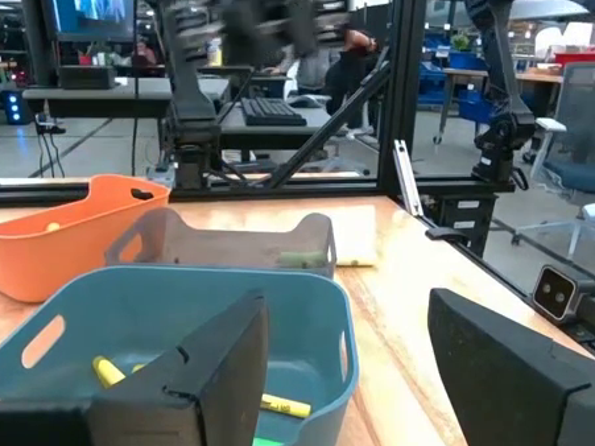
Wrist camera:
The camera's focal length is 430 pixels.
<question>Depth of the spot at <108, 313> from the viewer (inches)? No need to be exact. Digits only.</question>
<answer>13</answer>
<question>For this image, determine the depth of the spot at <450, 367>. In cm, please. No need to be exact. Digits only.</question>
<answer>9</answer>
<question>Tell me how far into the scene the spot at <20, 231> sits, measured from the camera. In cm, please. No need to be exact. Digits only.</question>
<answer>49</answer>
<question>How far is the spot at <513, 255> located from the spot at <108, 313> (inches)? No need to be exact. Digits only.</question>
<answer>98</answer>
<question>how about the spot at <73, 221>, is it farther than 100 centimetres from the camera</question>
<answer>no</answer>
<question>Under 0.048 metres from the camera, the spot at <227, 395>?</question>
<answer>no</answer>
